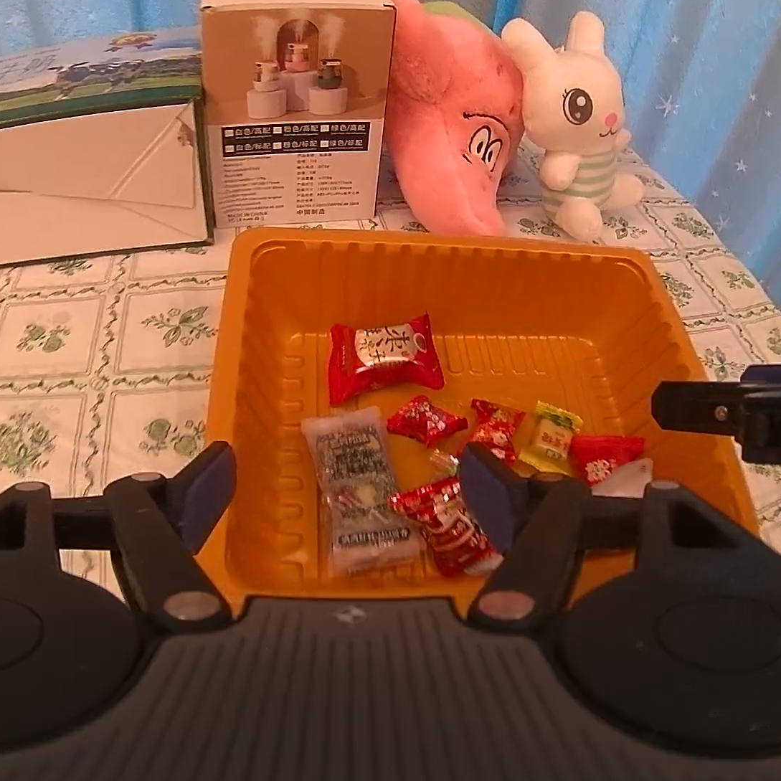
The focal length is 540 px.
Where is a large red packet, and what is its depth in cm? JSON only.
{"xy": [386, 361], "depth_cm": 29.9}
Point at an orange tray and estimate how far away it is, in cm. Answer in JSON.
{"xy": [249, 328], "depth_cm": 27.2}
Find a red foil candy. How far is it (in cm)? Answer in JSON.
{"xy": [447, 526], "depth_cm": 23.4}
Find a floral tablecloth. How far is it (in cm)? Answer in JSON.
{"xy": [27, 371], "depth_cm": 31.0}
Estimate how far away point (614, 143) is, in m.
0.412
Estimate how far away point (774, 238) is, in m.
0.763
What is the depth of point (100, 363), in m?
0.321
